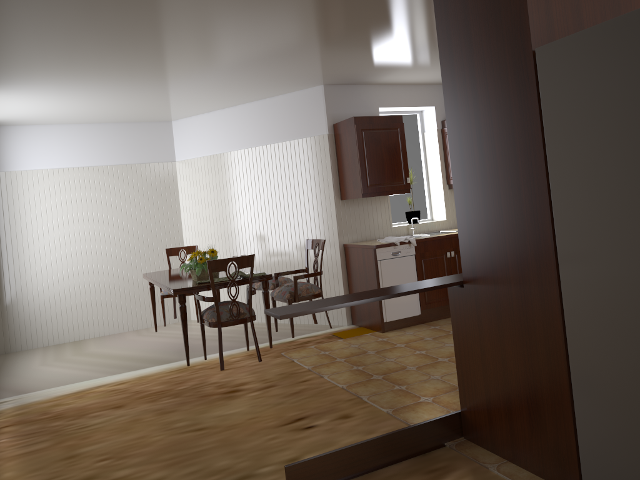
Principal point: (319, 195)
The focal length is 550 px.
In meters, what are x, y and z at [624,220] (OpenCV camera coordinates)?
(1.03, 0.09, 1.87)

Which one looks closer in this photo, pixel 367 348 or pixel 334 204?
pixel 367 348

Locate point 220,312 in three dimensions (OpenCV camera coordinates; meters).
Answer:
(-0.69, 0.80, 3.80)

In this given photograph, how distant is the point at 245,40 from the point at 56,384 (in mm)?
3159

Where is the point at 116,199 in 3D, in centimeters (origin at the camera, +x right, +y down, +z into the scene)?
(-238, 5, 647)

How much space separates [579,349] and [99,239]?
5548 millimetres

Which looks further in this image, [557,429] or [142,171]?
[142,171]

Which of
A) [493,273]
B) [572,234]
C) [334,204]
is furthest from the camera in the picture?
[334,204]

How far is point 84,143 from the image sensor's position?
6.37 metres

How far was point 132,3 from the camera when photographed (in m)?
3.05

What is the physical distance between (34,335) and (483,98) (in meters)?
5.61

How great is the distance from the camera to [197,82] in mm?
4996

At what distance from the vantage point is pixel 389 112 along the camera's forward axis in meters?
6.23

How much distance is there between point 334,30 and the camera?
390cm

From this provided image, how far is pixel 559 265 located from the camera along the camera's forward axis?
7.01 feet

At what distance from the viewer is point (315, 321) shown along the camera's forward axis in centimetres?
484

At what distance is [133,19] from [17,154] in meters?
3.61

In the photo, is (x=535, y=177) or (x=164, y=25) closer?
(x=535, y=177)

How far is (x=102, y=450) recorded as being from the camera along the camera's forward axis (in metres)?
3.09

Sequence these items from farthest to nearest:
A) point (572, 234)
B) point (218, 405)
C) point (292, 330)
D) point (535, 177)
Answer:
point (292, 330), point (218, 405), point (535, 177), point (572, 234)

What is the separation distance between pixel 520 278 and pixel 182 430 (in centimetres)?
217

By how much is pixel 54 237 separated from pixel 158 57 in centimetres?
310

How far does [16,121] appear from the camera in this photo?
19.3 feet
